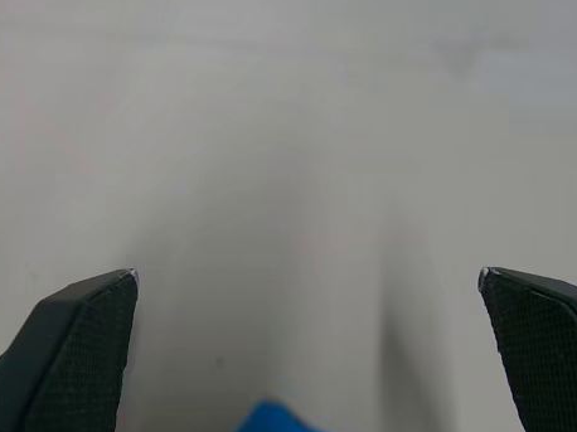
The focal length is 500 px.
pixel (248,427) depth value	10.3 centimetres.
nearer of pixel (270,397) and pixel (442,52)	Pixel (270,397).
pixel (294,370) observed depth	12.3 centimetres.
